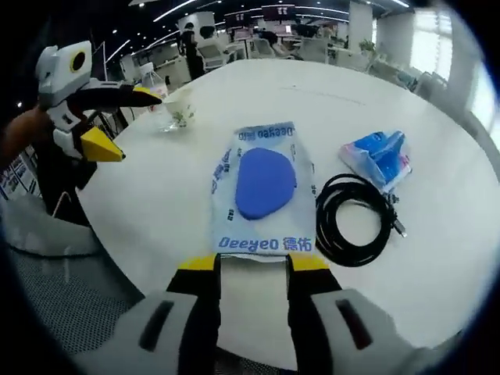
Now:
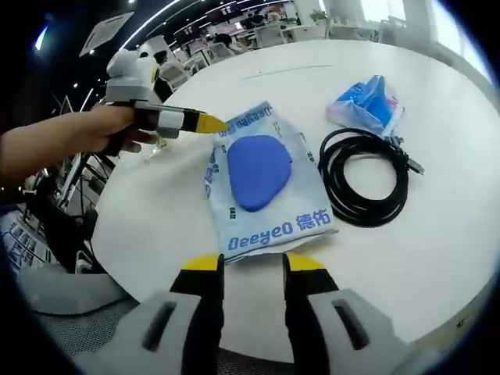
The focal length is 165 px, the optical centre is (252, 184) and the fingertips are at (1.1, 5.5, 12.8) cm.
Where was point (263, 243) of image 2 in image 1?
[250, 250]
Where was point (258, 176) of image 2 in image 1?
[262, 191]
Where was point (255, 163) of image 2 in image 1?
[264, 178]
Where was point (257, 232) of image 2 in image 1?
[247, 239]
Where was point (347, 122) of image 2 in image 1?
[356, 167]
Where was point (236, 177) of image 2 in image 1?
[242, 183]
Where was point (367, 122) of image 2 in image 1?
[373, 174]
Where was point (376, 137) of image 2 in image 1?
[375, 190]
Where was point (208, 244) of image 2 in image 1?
[200, 235]
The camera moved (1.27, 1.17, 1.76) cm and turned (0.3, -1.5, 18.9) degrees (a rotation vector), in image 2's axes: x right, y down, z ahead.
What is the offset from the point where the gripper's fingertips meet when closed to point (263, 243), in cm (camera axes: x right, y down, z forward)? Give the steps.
Match in image 1: (250, 250)
Lens distortion: too large to triangulate
Depth by eye: about 12.9 cm
Right of the camera: about 0.9 cm
Down from the camera: about 4.9 cm
From the fingertips = (right, down, depth) - fingertips = (0.9, 4.9, 12.9) - (1.1, 5.5, 12.8) = (-0.2, -0.6, 0.1) cm
Between the fingers? yes
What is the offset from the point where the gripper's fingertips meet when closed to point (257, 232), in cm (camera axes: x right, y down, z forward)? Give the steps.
Match in image 1: (247, 239)
Lens distortion: small
Without the rotation = (247, 239) rotated by (-0.3, 1.5, -18.9) degrees = (270, 238)
Parallax in x = 270 - 257 = 13 px
Pixels from centre = 270 - 252 = 18 px
Depth = (focal length * move right - pixels from centre * move ahead) / parallax = (165 * 1.27 - 18 * 1.76) / 13 = (209.55 - 31.68) / 13 = 177.87 / 13 = 13.7 cm
Right of the camera = (x - centre x) * depth / focal length = (257 - 252) * 13.7 / 165 = 0.4 cm
Down from the camera = (y - centre y) * depth / focal length = (232 - 184) * 13.7 / 165 = 4.0 cm
From the fingertips = (right, down, depth) - fingertips = (0.4, 4.0, 13.7) - (1.1, 5.5, 12.8) = (-0.7, -1.5, 0.9) cm
Between the fingers? maybe
